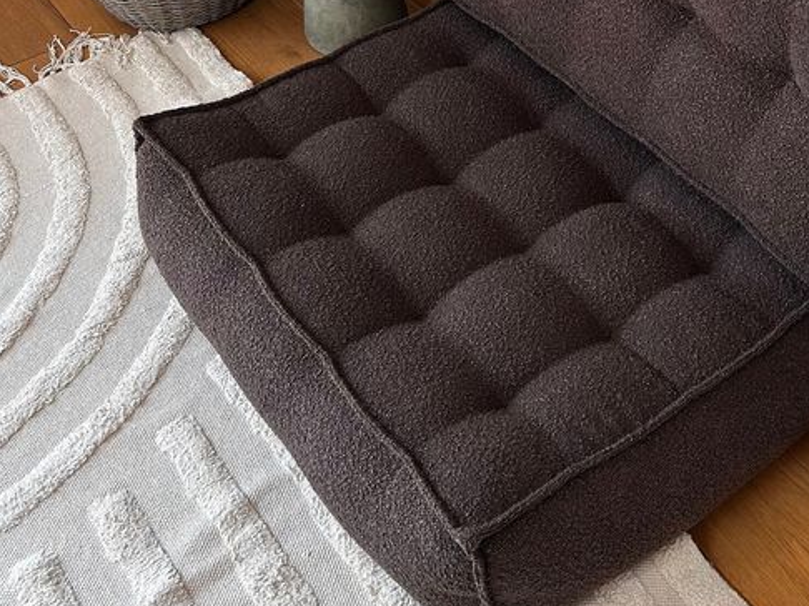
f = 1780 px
Estimate the actual length of the chair seat cushion seen at (483,313). 0.74 m
From where this photo was taken, how far away is the chair seat cushion seen at (483,313)? 1.86 m
